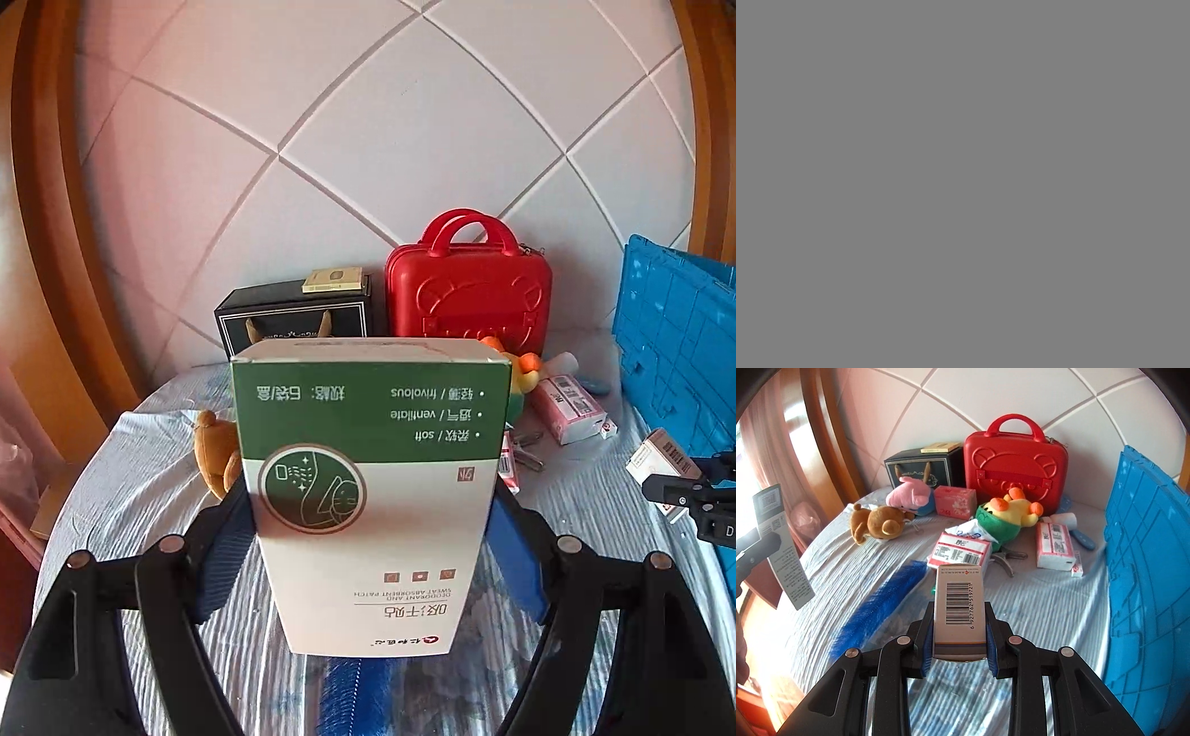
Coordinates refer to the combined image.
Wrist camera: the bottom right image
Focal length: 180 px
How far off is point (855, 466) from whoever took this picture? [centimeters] 65.1 cm
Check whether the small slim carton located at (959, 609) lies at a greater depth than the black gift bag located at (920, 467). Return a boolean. False
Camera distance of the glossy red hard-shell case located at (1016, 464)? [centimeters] 38.1 cm
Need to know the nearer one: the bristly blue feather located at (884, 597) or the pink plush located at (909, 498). The bristly blue feather
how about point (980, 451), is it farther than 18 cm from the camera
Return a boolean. True
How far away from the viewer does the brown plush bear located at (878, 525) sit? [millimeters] 403 mm
